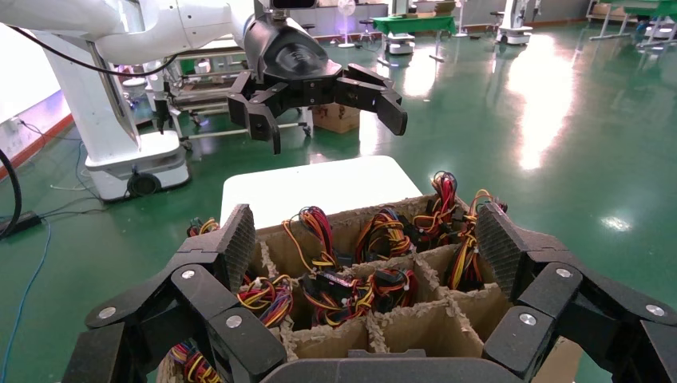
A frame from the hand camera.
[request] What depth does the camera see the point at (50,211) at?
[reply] Somewhere near 91.3 in.
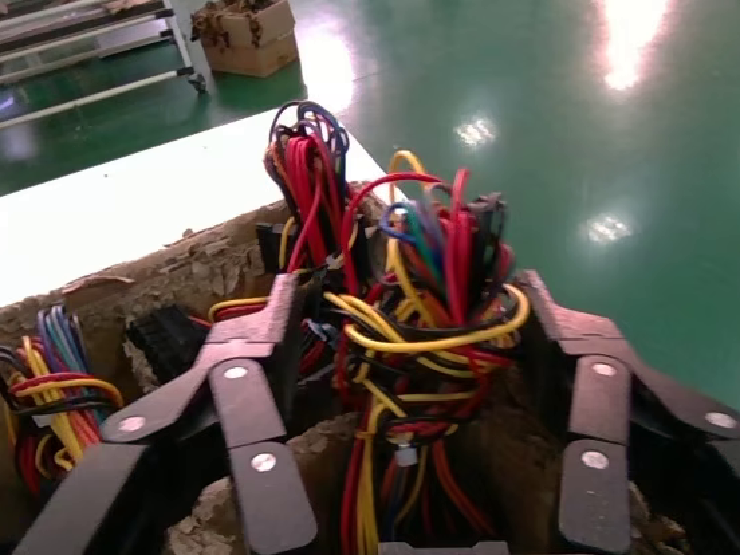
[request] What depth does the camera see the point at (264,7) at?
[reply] Somewhere near 104.3 in.
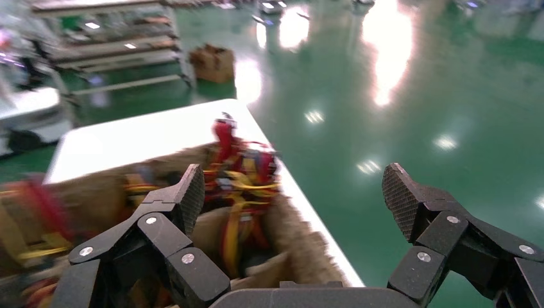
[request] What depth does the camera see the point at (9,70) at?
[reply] Somewhere near 122.4 in.
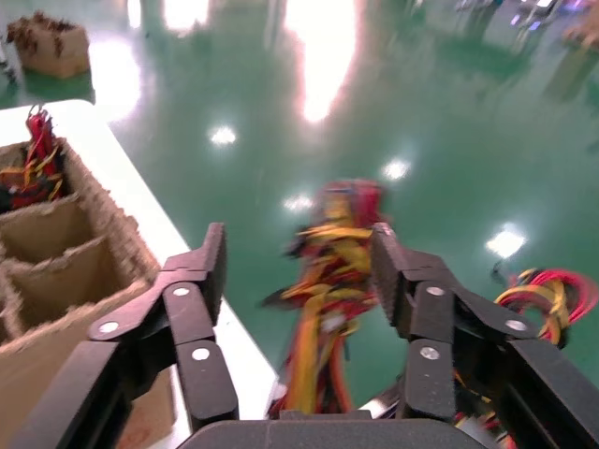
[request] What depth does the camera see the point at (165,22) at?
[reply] Somewhere near 147.0 in.
